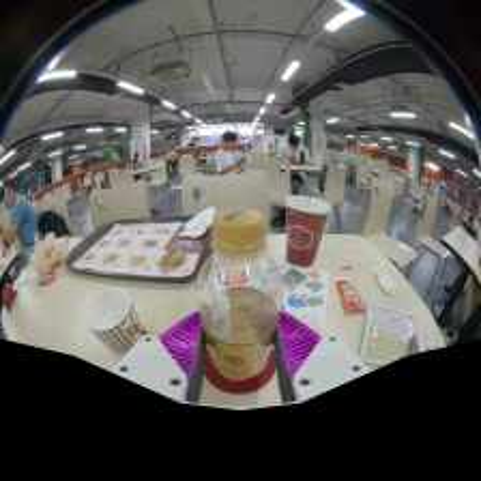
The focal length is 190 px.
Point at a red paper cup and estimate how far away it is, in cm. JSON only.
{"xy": [308, 228], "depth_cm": 32.0}
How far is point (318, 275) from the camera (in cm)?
33.6
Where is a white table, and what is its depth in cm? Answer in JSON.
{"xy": [151, 301], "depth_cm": 27.3}
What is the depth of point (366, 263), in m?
0.366
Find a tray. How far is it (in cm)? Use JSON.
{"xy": [138, 250], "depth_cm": 40.0}
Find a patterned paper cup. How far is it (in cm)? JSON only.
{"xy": [114, 325], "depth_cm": 15.8}
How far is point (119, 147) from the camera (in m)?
5.304
